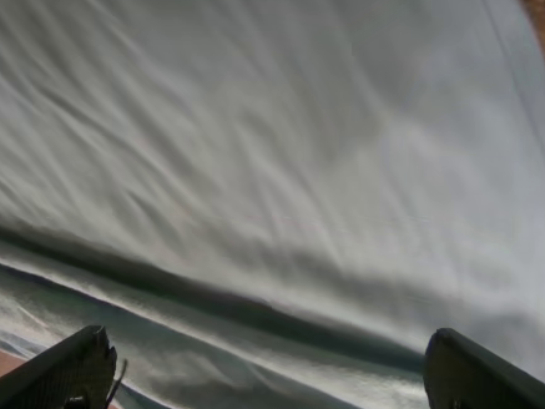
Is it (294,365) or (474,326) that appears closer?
(474,326)

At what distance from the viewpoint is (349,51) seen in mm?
113

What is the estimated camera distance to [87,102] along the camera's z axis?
0.145m

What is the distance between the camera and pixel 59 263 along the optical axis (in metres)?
0.196

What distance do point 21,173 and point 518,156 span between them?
0.615 ft

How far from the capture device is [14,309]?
0.731 ft

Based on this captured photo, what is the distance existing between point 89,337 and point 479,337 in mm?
136

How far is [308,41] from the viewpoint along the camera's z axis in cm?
11.5

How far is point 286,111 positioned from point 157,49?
0.149ft

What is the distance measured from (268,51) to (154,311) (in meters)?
0.131

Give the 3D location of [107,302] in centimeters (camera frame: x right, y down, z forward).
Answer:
(-8.1, 4.8, 19.9)

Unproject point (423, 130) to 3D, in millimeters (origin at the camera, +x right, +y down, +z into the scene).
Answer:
(44, -22, 119)

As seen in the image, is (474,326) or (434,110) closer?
(434,110)

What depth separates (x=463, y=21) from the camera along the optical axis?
0.337 feet

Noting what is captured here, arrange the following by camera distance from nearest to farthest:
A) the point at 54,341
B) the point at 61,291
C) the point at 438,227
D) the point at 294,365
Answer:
the point at 438,227, the point at 294,365, the point at 61,291, the point at 54,341

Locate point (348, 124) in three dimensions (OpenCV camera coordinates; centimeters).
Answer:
(2.3, -2.5, 12.4)

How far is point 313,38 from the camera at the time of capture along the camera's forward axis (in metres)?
0.114

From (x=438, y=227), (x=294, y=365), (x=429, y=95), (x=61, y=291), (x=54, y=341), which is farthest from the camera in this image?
(x=54, y=341)

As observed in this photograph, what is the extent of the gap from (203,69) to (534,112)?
3.78 inches

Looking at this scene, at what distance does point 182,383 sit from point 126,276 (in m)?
0.072

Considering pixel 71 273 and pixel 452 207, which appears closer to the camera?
pixel 452 207

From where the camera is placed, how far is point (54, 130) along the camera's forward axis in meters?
0.155

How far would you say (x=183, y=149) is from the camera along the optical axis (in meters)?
0.145
